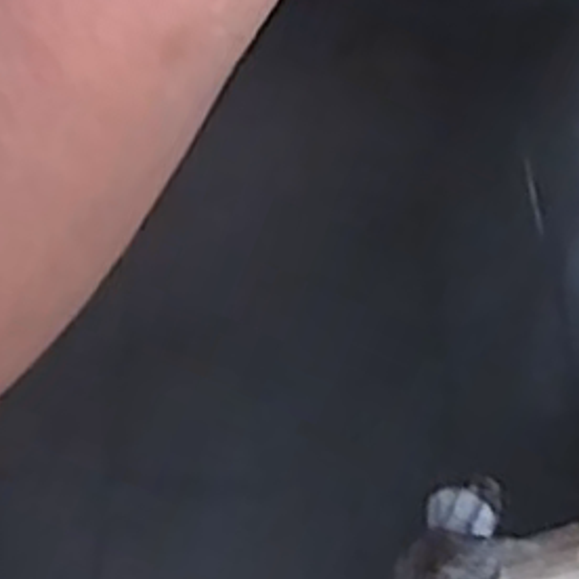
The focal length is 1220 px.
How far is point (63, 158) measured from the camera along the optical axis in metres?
0.260

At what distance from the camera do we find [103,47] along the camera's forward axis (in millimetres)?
250

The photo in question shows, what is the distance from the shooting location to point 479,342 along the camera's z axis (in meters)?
2.886

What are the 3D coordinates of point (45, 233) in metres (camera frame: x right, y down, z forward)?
(-0.053, -0.012, 0.267)

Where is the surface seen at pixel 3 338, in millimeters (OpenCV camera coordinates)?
(-65, 11, 279)

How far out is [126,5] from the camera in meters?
0.247

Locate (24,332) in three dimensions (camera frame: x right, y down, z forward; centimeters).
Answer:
(-6.2, 1.0, 28.4)

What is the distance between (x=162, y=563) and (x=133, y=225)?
6.472 ft

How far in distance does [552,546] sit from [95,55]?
24.1 cm

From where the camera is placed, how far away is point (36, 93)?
0.822 ft

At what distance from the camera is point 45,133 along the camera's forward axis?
255 mm

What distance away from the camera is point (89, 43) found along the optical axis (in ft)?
0.816

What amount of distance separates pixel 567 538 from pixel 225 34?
0.733 feet

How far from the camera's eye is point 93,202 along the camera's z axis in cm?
27.0

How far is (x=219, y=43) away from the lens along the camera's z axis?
26.7 cm
